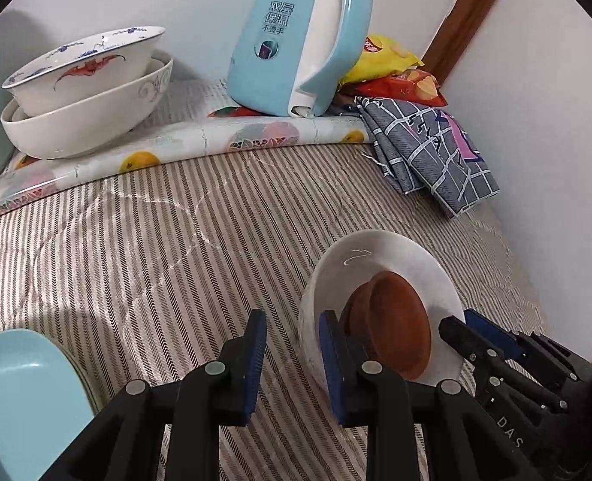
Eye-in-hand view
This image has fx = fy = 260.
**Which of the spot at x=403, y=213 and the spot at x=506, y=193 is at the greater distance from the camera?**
the spot at x=506, y=193

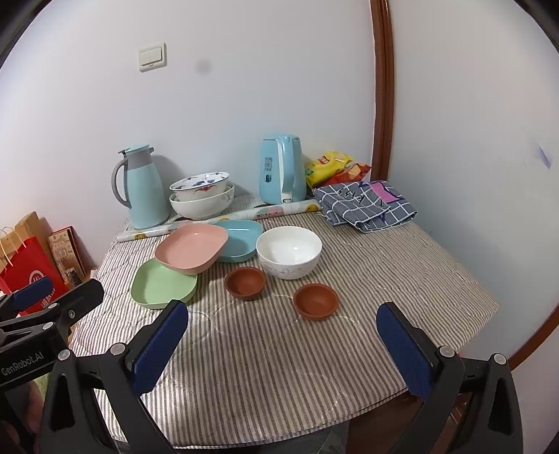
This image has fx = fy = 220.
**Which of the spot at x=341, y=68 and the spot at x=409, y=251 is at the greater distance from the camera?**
the spot at x=341, y=68

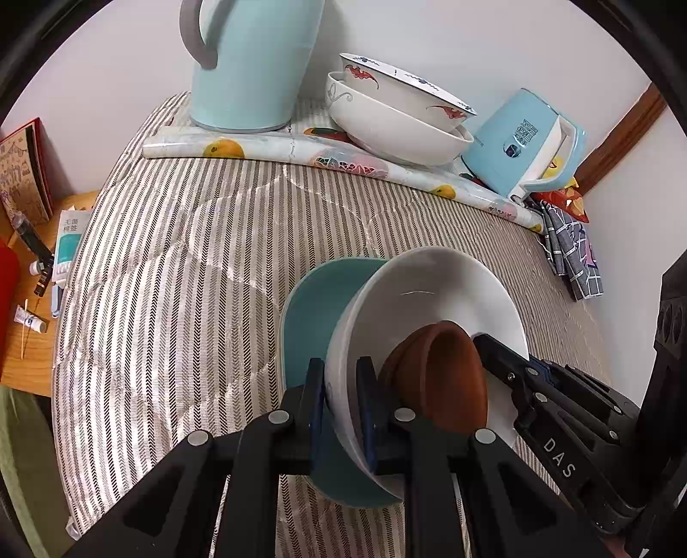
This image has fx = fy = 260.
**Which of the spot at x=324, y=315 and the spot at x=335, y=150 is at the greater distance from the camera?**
the spot at x=335, y=150

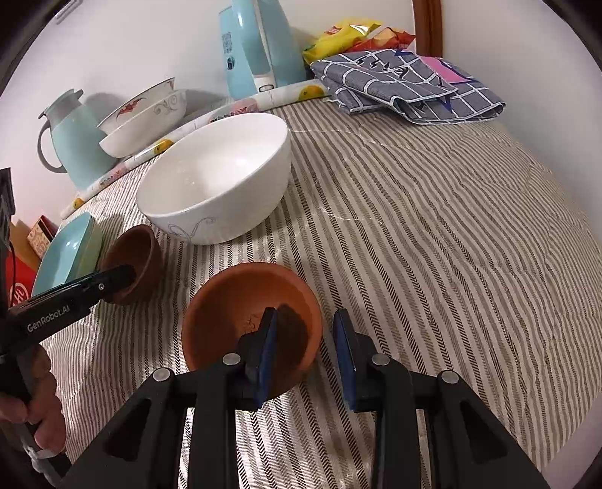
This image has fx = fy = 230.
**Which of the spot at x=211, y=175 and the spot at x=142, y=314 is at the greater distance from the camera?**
the spot at x=211, y=175

